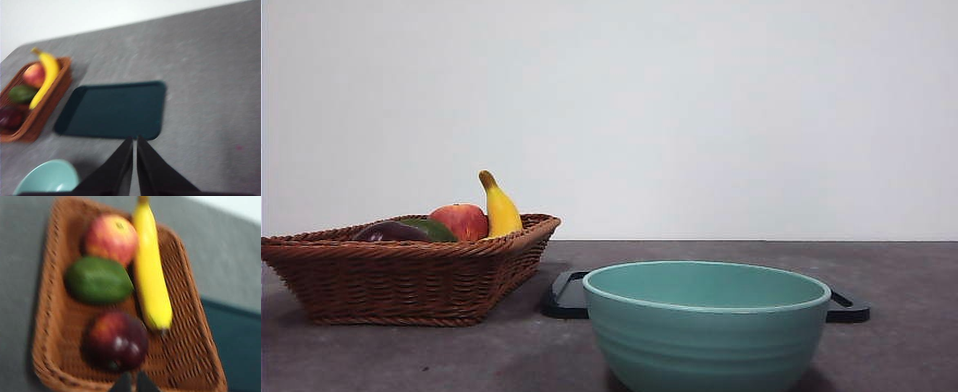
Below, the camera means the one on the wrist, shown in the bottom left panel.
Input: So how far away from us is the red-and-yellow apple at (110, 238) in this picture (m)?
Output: 0.403 metres, roughly.
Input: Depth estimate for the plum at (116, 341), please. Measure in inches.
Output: It's 12.4 inches away.
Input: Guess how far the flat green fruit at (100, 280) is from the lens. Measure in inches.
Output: About 14.5 inches from the camera.
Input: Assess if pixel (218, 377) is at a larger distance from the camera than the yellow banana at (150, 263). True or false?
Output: false
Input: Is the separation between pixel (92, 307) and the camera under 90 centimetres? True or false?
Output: true
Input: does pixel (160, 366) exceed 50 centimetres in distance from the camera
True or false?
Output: false
